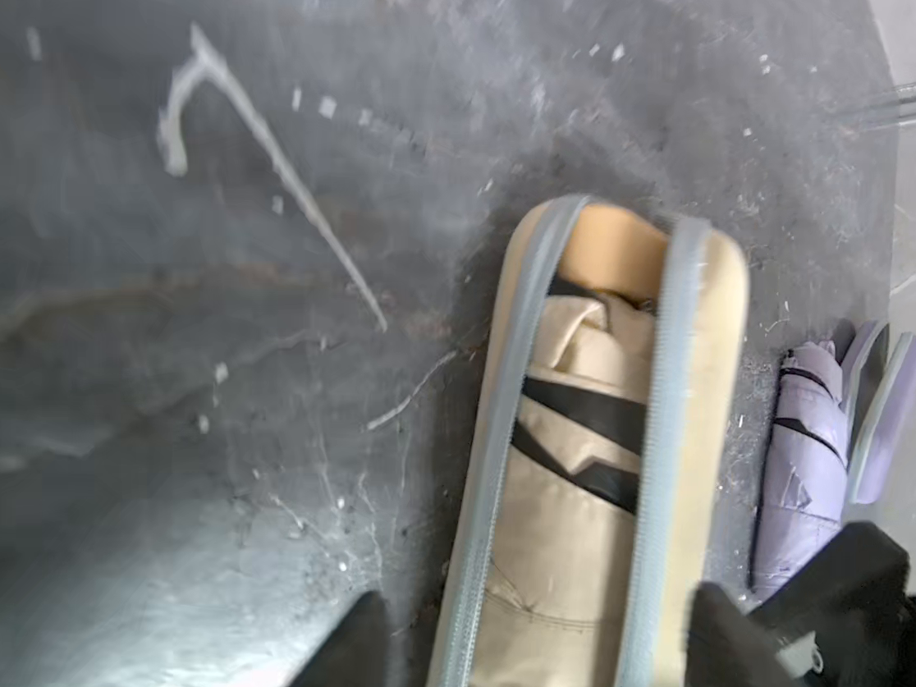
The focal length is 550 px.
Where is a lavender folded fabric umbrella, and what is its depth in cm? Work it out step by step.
Pixel: (802, 439)
Edges: (764, 466), (846, 478)
Size in the image = √((846 − 764)² + (478 − 466)²) = 83 px
Actual size ≈ 5.3 cm
Distance = focal length × actual size ÷ size in the image = 550 × 5.3 ÷ 83 = 35.1 cm
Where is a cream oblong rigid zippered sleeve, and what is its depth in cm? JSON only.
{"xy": [700, 371], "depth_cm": 12.9}
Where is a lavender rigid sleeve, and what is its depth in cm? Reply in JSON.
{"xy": [886, 396], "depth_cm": 44.7}
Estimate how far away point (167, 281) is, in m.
0.10
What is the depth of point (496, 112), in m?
0.17
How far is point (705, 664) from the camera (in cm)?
8.4
